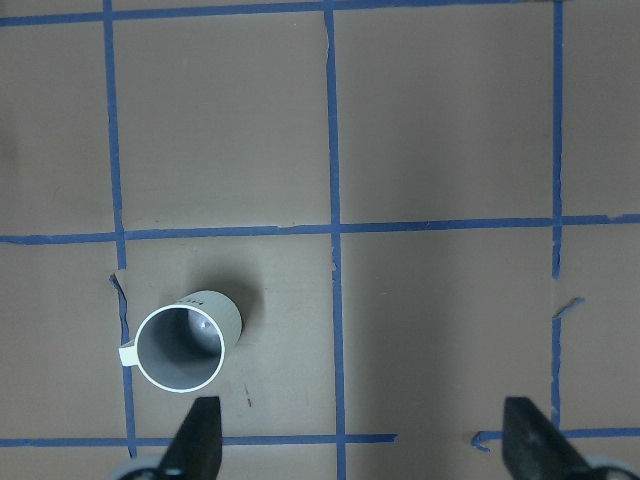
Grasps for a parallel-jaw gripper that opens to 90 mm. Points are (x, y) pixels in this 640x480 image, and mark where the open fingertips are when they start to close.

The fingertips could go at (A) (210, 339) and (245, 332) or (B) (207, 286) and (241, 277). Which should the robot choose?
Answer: A

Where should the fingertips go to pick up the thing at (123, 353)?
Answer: [[195, 291], [221, 379]]

